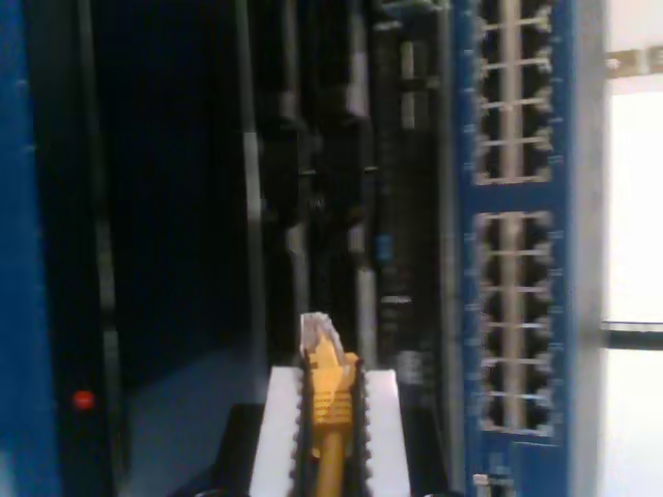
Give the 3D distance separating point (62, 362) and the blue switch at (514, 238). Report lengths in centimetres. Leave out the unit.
24.1
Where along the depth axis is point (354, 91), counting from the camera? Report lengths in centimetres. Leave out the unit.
24.6
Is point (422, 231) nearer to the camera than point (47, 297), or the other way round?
point (422, 231)
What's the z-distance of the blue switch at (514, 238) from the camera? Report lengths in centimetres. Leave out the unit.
24.1
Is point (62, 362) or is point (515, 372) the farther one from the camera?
point (62, 362)
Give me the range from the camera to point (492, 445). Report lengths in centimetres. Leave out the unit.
25.4
